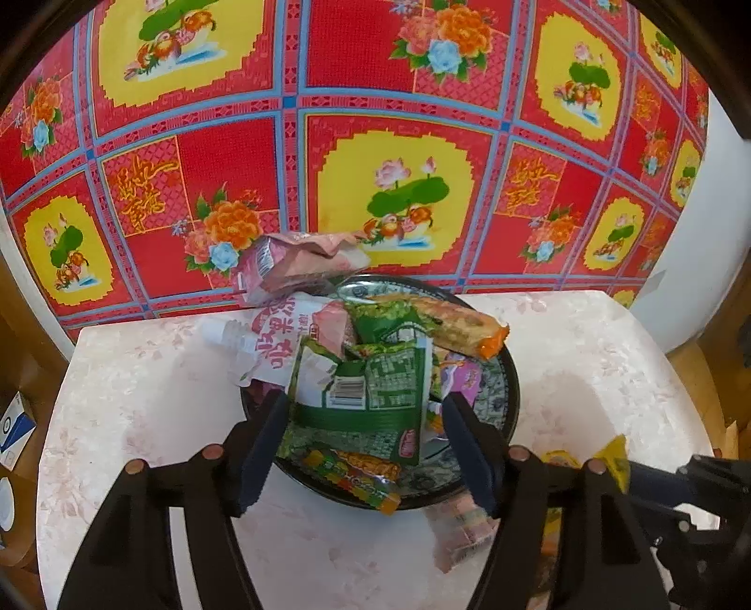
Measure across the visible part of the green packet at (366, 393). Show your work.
Real size: about 6.0 cm
Edges: (290, 383), (426, 401)
Size in pixels = sqrt((426 - 290)^2 + (401 - 383)^2) = 137 px
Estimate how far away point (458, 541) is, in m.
0.10
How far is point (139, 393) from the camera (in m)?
0.15
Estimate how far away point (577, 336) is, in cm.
21.9
